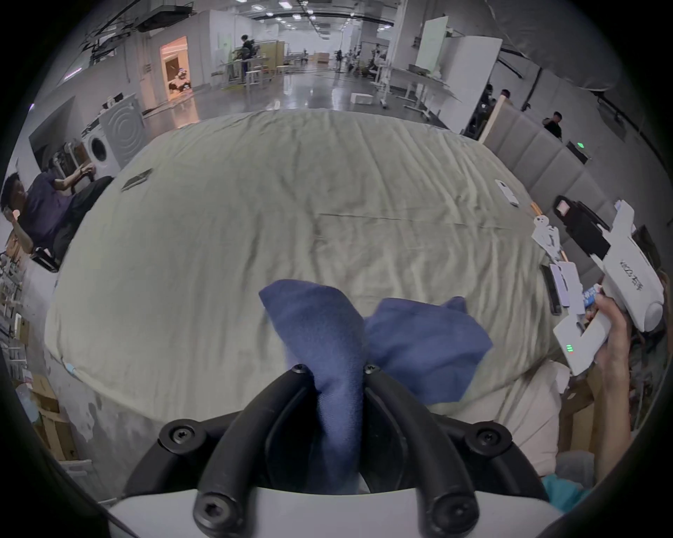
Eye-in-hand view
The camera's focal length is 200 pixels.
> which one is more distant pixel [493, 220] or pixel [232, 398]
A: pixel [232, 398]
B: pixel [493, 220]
B
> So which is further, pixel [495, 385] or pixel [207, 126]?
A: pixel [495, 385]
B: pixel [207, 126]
B
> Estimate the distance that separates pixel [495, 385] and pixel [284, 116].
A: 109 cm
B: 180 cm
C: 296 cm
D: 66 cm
A
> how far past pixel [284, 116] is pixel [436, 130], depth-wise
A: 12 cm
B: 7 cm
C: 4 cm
A
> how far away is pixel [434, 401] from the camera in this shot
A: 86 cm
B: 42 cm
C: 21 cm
C
